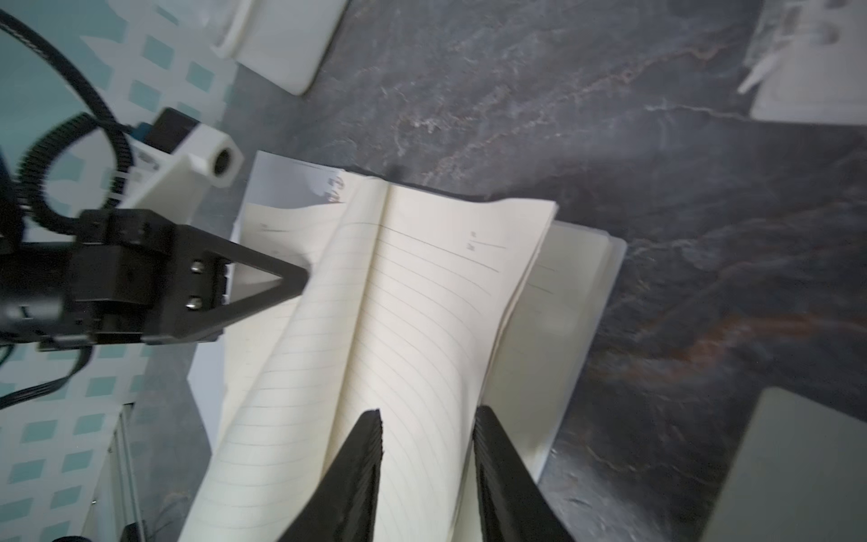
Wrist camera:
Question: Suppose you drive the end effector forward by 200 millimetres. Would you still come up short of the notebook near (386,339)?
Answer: no

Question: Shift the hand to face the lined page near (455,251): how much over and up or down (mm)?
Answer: 14 millimetres right and 21 millimetres up in the tool frame.

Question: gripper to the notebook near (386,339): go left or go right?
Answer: For the notebook near (386,339), it's left.

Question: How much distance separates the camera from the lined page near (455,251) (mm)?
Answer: The lined page near (455,251) sits about 161 millimetres away.

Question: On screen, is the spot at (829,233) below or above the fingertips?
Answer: The spot at (829,233) appears above the fingertips in the photo.

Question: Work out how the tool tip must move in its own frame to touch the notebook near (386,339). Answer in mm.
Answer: Measured from the fingertips in the gripper's frame, the notebook near (386,339) lies 24 millimetres left, 29 millimetres down and 77 millimetres forward.

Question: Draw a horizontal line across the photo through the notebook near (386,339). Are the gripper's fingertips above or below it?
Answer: In the photo, the gripper's fingertips are below the notebook near (386,339).

